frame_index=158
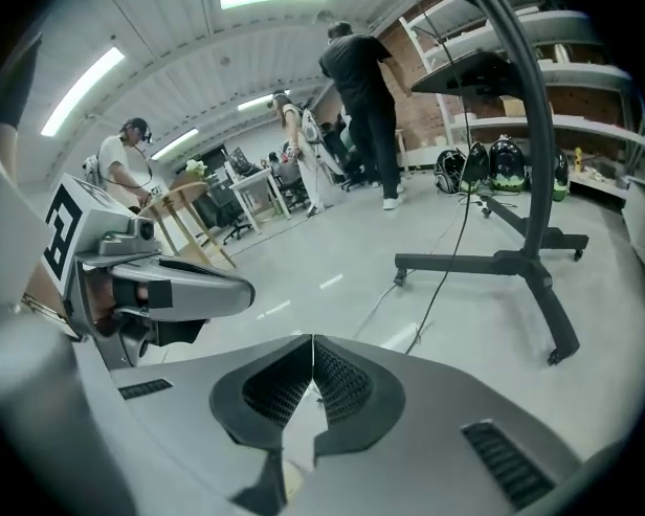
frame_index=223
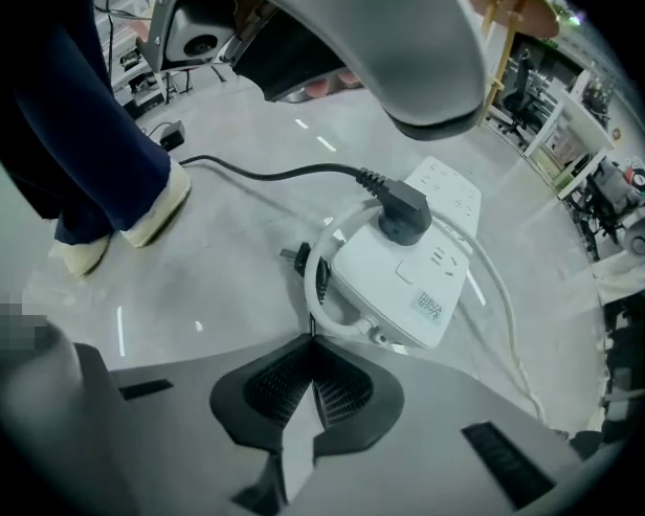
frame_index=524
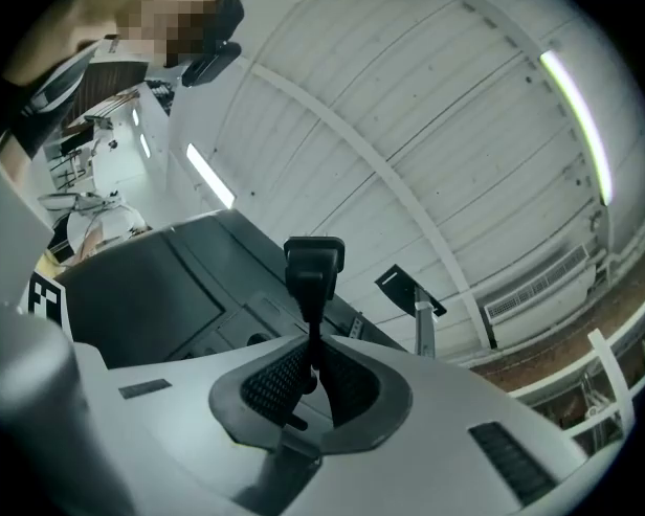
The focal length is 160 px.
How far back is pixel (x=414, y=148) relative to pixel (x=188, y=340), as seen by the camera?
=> around 87.1 cm
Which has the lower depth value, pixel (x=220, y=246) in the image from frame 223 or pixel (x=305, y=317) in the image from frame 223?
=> pixel (x=305, y=317) in the image from frame 223
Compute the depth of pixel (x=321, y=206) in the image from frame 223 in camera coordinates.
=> around 15.9 cm
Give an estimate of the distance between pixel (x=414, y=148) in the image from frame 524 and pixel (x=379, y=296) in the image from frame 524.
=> around 159.8 cm
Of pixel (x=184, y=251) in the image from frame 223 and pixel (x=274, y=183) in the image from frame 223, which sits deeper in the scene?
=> pixel (x=274, y=183) in the image from frame 223
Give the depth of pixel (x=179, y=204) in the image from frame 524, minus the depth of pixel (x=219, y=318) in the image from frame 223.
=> 265.5 cm
